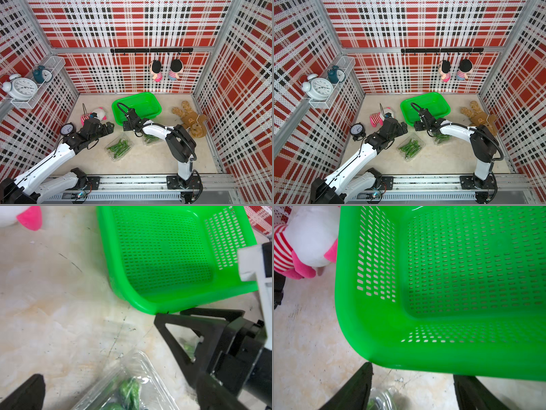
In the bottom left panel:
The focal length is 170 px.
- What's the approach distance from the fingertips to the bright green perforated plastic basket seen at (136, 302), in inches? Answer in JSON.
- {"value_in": 4.5}
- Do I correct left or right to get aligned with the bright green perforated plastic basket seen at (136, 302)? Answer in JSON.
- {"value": "right"}
